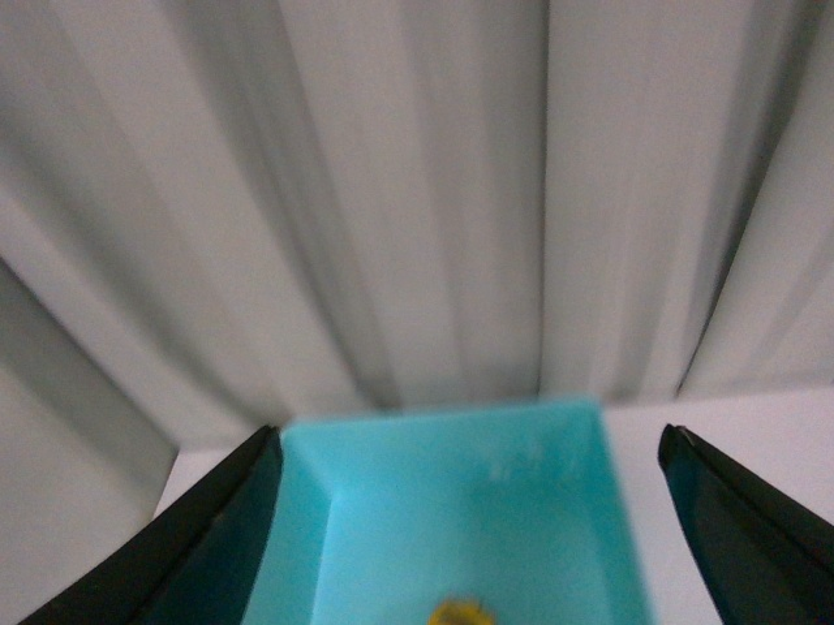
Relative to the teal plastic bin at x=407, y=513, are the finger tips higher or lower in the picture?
Higher.

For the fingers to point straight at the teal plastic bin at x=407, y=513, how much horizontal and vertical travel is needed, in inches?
0.6 in to the left and 10.4 in down.

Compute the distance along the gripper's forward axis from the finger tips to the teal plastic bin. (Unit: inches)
~7.8 in.

